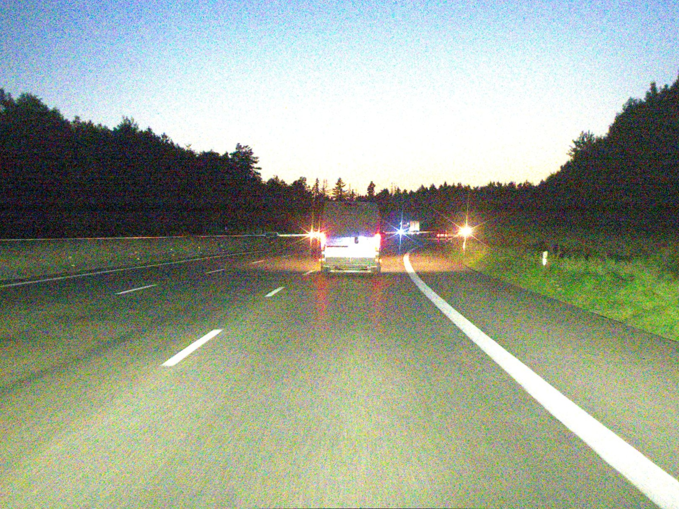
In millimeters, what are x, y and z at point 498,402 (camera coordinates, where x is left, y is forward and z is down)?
(-1429, 13059, 1325)

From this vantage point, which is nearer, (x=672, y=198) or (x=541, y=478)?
(x=541, y=478)

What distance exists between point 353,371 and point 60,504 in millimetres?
7723

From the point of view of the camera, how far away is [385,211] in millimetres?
46699

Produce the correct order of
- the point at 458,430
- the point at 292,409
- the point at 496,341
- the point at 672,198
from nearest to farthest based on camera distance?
the point at 458,430, the point at 292,409, the point at 496,341, the point at 672,198

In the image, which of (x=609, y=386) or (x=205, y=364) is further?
(x=205, y=364)

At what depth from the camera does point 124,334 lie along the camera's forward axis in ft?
68.6

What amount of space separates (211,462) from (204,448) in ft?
1.73

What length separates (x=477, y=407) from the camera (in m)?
12.7

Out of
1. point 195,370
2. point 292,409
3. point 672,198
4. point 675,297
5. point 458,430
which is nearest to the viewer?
point 458,430

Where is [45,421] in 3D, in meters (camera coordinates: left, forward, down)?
(2.34, 11.60, 1.32)

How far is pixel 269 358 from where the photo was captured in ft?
56.5

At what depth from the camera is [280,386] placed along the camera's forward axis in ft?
46.7

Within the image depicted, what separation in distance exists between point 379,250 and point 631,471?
37254 millimetres

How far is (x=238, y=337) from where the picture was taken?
20410 millimetres

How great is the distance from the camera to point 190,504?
811cm

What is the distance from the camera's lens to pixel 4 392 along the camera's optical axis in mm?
13463

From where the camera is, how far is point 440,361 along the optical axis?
17161 mm

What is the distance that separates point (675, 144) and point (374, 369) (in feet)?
214

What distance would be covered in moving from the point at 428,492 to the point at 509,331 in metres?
13.8

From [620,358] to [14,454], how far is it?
970 centimetres

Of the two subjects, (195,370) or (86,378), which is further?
(195,370)

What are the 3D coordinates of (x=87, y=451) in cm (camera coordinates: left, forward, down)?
(172, 993, 134)
